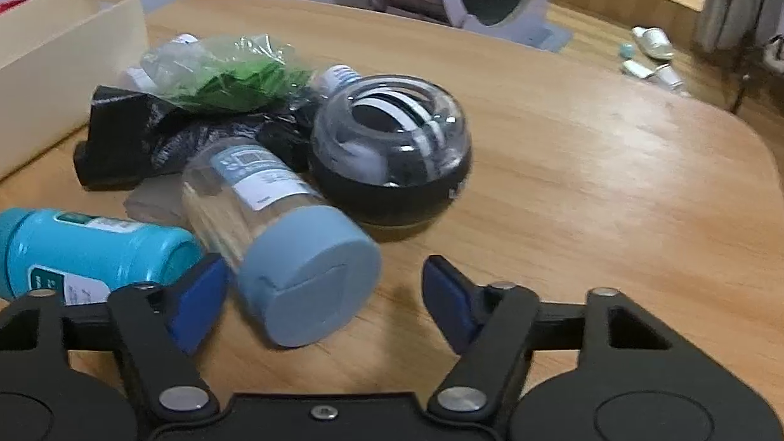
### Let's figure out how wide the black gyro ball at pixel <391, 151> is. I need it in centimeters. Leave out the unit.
6.8

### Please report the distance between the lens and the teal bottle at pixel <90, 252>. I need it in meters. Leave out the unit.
0.151

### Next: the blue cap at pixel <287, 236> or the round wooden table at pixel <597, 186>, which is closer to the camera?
blue cap

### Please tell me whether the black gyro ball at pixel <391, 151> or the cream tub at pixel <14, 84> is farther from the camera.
cream tub

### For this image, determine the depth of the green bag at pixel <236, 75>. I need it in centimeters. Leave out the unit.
23.0

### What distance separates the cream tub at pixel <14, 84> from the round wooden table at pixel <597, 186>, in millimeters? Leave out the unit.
344

